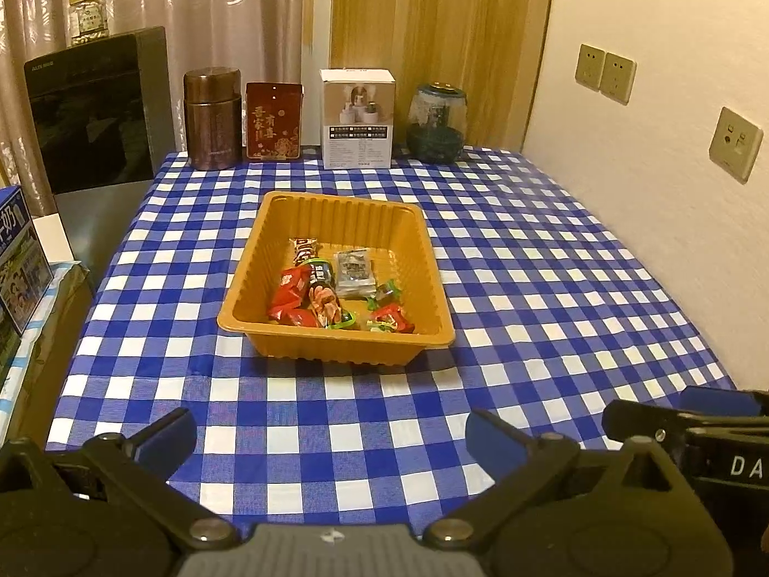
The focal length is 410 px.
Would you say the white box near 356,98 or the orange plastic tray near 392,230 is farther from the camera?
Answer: The white box.
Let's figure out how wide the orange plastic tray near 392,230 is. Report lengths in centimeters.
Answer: About 21.5 cm.
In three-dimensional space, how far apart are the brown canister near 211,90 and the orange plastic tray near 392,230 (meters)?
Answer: About 0.434 m.
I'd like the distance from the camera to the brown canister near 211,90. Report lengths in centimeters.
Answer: About 66.1 cm.
